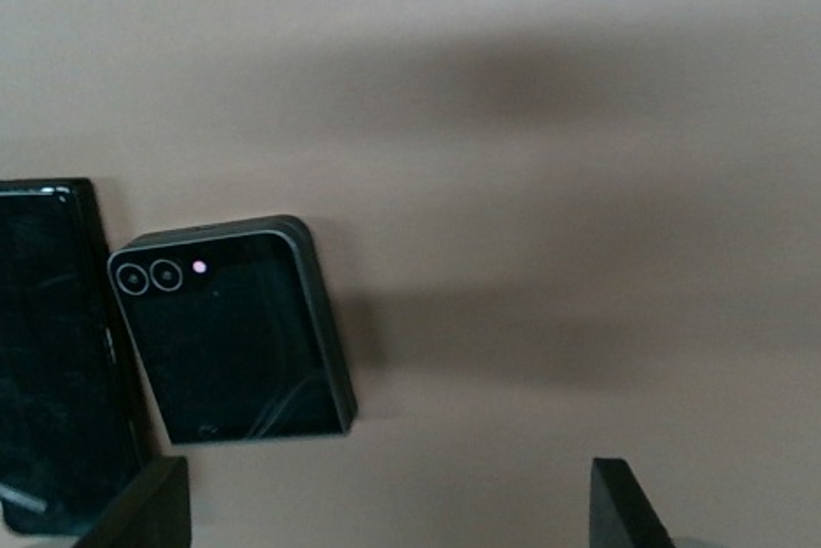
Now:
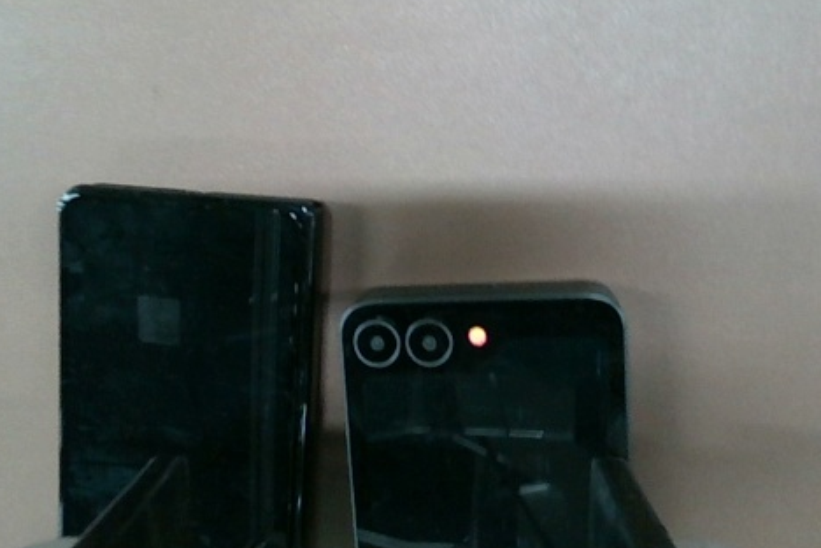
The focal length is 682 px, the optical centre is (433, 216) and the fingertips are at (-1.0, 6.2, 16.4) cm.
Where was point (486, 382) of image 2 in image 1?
[214, 298]
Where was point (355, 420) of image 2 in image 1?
[135, 331]
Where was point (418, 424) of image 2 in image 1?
[176, 329]
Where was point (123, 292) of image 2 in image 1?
out of view
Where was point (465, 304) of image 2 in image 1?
[184, 246]
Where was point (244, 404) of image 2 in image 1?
[63, 328]
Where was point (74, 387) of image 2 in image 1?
out of view
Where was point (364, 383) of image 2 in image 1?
[133, 306]
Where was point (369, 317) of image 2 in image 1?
[124, 261]
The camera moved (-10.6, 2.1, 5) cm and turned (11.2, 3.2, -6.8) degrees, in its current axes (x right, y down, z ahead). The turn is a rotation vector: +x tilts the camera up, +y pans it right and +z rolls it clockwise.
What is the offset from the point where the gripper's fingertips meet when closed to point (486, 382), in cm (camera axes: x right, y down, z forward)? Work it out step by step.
Same point in image 1: (214, 298)
Lens distortion: small
Without the rotation = (214, 298) rotated by (-11.2, -3.2, 6.8) degrees = (144, 410)
Disparity in x = 144 - 486 = -342 px
Pixels from centre = 144 - 433 = -289 px
Depth = (focal length × move right - pixels from centre × move ahead) / disparity = (682 × (-10.6) - (-289) × 5) / (-342) = (-7229.2 - (-1445)) / (-342) = -5784.2 / (-342) = 16.9 cm
Right of the camera = (x - centre x) × depth / focal length = (486 - 433) × 16.9 / 682 = 1.3 cm
Down from the camera = (y - centre y) × depth / focal length = (382 - 216) × 16.9 / 682 = 4.1 cm
From the fingertips = (right, down, depth) - fingertips = (1.3, 4.1, 16.9) - (-1.0, 6.2, 16.4) = (2.3, -2.1, 0.5) cm
Between the fingers? no
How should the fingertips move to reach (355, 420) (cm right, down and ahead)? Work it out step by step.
Same point in image 1: (135, 331)
Lens distortion: small
Without the rotation = (135, 331) rotated by (-11.2, -3.2, 6.8) degrees = (51, 437)
Disparity in x = 51 - 355 = -304 px
Pixels from centre = 51 - 433 = -382 px
Depth = (focal length × move right - pixels from centre × move ahead) / disparity = (682 × (-10.6) - (-382) × 5) / (-304) = (-7229.2 - (-1910)) / (-304) = -5319.2 / (-304) = 17.5 cm
Right of the camera = (x - centre x) × depth / focal length = (355 - 433) × 17.5 / 682 = -2.0 cm
Down from the camera = (y - centre y) × depth / focal length = (420 - 216) × 17.5 / 682 = 5.2 cm
From the fingertips = (right, down, depth) - fingertips = (-2.0, 5.2, 17.5) - (-1.0, 6.2, 16.4) = (-1.0, -1.0, 1.1) cm
Between the fingers? maybe
